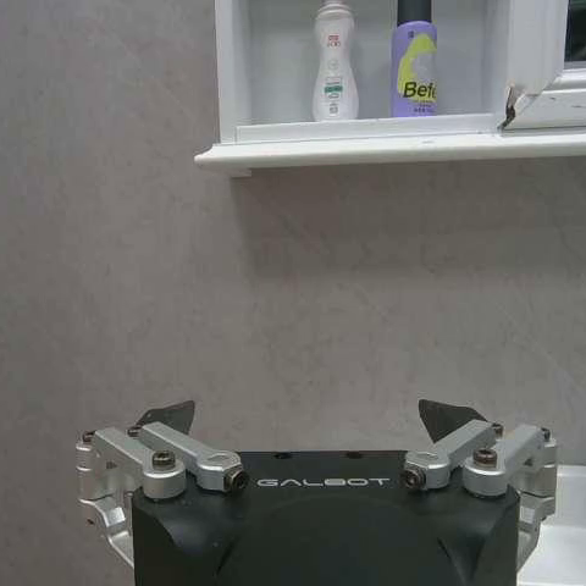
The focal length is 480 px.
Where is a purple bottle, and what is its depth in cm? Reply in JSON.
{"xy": [418, 62], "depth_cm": 47.9}
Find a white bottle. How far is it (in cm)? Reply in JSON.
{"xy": [336, 64], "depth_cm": 50.3}
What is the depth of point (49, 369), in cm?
68.3
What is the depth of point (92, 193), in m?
0.631
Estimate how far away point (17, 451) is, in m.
0.714
